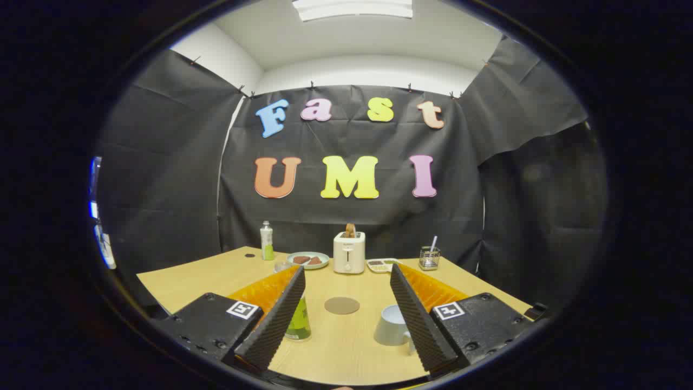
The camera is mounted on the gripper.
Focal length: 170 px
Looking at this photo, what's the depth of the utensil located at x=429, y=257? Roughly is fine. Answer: Maybe 648 mm.
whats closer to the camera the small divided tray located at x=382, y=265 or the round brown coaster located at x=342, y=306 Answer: I'd say the round brown coaster.
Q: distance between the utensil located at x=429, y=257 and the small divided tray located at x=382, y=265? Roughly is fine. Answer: Roughly 205 mm.
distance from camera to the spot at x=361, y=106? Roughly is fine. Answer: Roughly 1009 mm.
